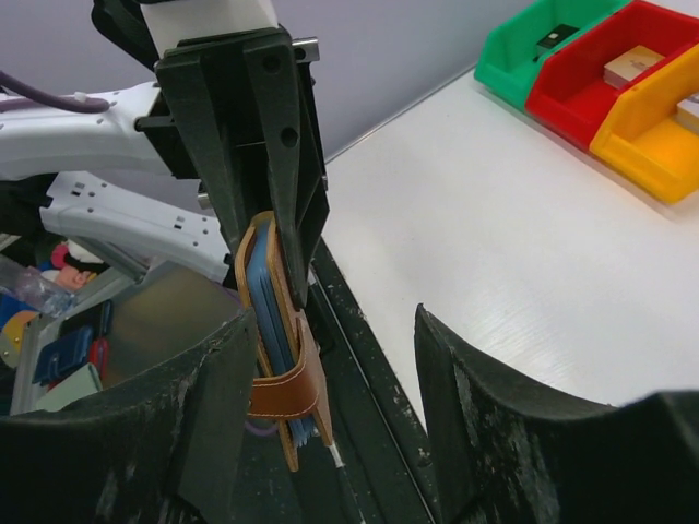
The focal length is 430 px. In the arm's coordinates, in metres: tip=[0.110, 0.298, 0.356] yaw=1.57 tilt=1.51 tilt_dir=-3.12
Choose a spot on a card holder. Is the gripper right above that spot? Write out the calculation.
Card holder: at (287, 397)
Spot straight below the gripper: (483, 480)
Error right in the picture ≈ -0.035 m
Error up in the picture ≈ -0.012 m, after correcting for the viewing angle (in raw pixels, the point is above the landing spot)
Picture right, in the arm's axes = (cos(yaw), sin(yaw)) = (cos(1.57), sin(1.57)) = (0.001, 1.000)
Picture up, in the arm's axes = (-sin(yaw), cos(yaw)) = (-1.000, 0.001)
Move = error right × picture right + error up × picture up = -0.035 × (0.001, 1.000) + (-0.012) × (-1.000, 0.001) = (0.012, -0.035) m
Goal = tip + move = (0.110, 0.298) + (0.012, -0.035) = (0.122, 0.263) m
Distance to move = √(0.012² + (-0.035)²) = 0.037 m
Lined up (within 0.02 m)? 0.037 ≥ 0.02, so no
